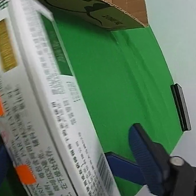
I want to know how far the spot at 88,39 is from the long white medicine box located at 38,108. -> 7.1 inches.
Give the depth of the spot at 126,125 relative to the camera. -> 10.1 inches.
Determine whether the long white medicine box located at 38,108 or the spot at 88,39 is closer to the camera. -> The long white medicine box located at 38,108.
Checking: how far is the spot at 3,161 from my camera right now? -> 3.4 inches.
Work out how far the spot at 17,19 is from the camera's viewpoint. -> 3.3 inches.
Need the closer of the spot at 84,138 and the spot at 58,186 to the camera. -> The spot at 58,186.
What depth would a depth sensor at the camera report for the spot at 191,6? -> 21.4 inches.
